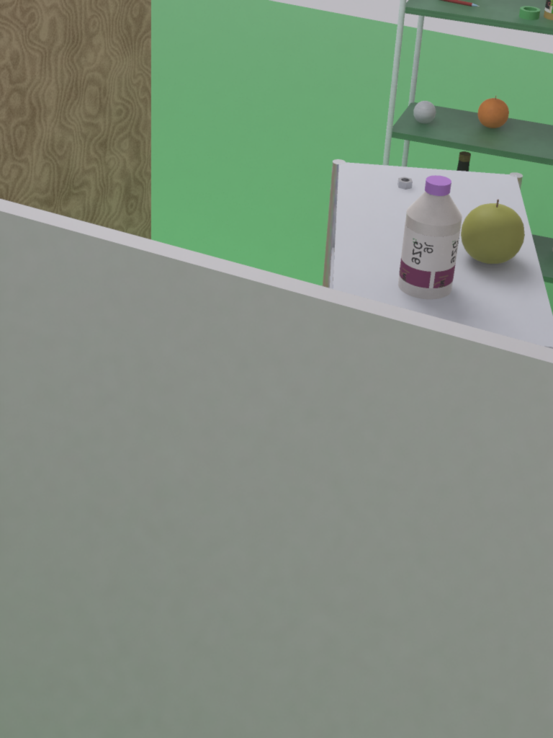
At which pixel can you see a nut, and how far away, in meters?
(405,183), 1.776 meters

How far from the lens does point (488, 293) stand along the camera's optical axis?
5.000ft

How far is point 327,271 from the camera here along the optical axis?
1.94m

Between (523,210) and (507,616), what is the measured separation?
33.46 inches

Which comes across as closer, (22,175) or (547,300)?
(547,300)

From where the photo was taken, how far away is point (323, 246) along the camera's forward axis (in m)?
4.00

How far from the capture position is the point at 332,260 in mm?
1880

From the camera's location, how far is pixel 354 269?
1.56 metres

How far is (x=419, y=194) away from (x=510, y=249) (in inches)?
9.78

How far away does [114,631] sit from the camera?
1249mm

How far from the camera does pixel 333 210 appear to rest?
74.22 inches

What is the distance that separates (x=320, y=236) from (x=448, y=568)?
10.178ft

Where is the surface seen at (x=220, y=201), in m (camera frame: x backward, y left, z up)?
(-4.255, 0.190, 0.570)

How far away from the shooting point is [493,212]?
1554 mm

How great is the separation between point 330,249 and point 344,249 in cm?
31.6

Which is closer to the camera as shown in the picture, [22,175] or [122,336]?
[122,336]

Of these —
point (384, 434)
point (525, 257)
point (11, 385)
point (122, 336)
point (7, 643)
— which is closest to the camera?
point (384, 434)

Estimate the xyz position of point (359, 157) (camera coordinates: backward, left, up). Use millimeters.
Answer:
(-4657, -310, 788)
